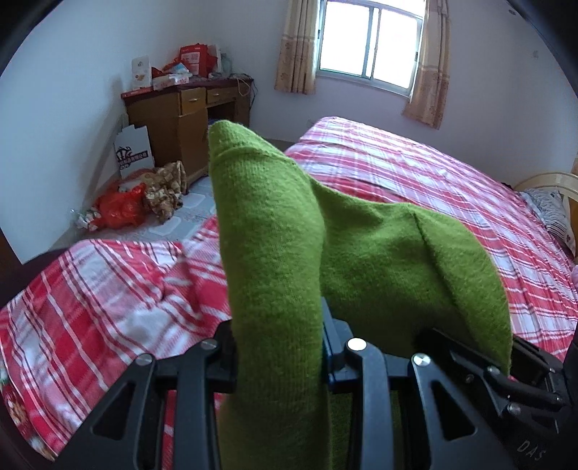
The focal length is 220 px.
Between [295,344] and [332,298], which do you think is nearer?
[295,344]

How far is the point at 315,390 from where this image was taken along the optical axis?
0.222 feet

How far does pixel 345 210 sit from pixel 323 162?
15.76 inches

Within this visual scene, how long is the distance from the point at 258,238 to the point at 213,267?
0.169 m

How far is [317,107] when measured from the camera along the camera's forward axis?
5.979 ft

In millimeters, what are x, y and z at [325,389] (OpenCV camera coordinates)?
(16, 54, 70)

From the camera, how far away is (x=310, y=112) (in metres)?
1.881

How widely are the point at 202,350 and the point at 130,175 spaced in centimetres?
167.7

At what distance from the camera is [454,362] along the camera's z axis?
69 millimetres

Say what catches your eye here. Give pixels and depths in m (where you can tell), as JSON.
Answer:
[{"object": "curtained window", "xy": [365, 43]}, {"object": "red plaid bed", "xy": [415, 169], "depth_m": 0.621}, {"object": "wooden desk", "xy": [184, 115], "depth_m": 1.133}, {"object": "green knitted sweater", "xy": [379, 253], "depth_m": 0.128}]

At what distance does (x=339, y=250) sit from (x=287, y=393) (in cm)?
9.5

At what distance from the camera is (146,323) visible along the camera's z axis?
164 millimetres

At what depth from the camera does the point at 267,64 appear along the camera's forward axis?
5.333ft

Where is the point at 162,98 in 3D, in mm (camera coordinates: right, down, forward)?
(-761, -939, 1018)

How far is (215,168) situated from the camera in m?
0.118

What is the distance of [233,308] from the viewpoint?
0.083 meters

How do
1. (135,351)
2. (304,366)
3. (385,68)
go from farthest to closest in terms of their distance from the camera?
(385,68), (135,351), (304,366)

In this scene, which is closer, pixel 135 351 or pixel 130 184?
pixel 135 351
